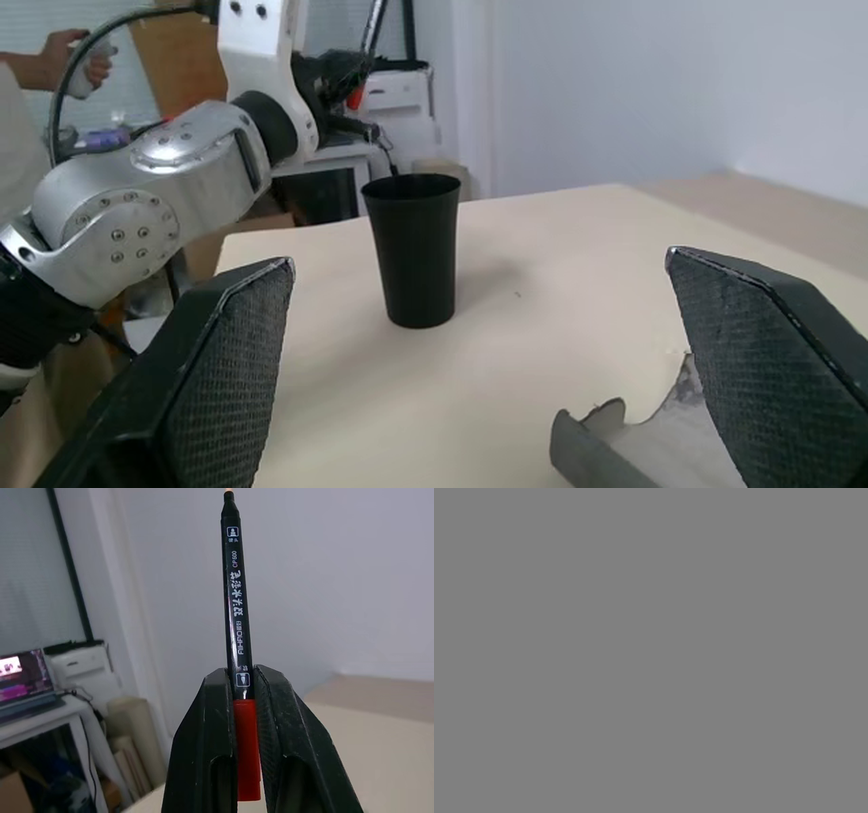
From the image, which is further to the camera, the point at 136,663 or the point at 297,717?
the point at 136,663

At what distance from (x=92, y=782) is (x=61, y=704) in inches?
12.40

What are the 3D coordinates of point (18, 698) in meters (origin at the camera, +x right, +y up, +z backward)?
(-0.769, -0.181, -1.021)

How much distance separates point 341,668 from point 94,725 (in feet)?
2.94

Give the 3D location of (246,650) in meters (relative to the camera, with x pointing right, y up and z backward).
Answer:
(0.011, 0.001, -0.098)

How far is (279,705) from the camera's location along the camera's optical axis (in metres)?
0.07

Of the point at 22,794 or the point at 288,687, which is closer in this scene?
the point at 288,687

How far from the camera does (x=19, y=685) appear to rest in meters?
1.03

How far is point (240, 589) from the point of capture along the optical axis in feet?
0.34

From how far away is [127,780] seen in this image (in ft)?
3.90

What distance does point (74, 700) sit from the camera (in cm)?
100.4

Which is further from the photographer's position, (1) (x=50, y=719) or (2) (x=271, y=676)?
(1) (x=50, y=719)

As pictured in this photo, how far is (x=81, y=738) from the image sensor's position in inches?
37.16

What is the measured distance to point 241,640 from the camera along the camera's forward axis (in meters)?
0.10

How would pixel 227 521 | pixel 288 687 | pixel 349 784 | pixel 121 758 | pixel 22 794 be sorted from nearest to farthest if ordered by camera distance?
pixel 349 784 < pixel 288 687 < pixel 227 521 < pixel 22 794 < pixel 121 758

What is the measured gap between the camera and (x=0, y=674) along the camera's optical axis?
989 mm

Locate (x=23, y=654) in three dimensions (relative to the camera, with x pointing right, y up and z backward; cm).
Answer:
(-76.4, -1.3, -104.4)

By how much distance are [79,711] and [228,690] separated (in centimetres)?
101.7

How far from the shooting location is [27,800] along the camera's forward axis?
880mm

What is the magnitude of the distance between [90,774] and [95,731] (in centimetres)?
15.5

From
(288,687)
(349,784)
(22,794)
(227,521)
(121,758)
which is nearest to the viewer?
(349,784)

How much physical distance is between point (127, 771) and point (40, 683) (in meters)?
0.53
